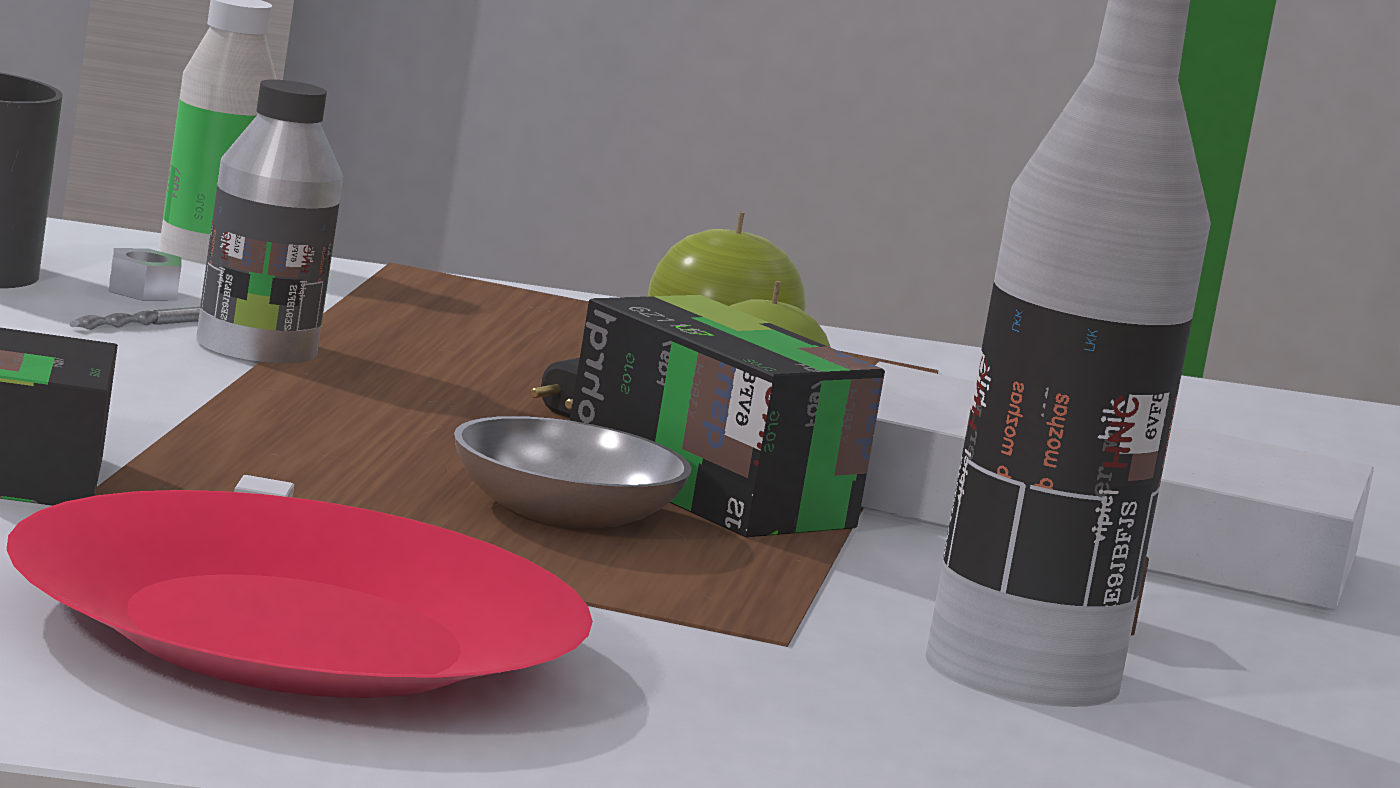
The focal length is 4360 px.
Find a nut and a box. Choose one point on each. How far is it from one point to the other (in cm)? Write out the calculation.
Nut: pixel (145, 274), depth: about 203.6 cm
Box: pixel (734, 409), depth: about 180.3 cm
Gap in the image plane: about 28.0 cm
Depth gap = 203.6 - 180.3 = 23.3 cm
Total distance = sqrt(gap in the image plane^2 + depth gap^2) = sqrt(28.0^2 + 23.3^2) = 36.4 cm
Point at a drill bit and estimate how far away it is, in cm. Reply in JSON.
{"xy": [140, 318], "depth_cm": 198.8}
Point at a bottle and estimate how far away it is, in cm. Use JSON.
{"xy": [213, 118], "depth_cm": 211.7}
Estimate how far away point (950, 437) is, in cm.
186.4
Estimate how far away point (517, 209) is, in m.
5.152
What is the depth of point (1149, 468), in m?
1.639
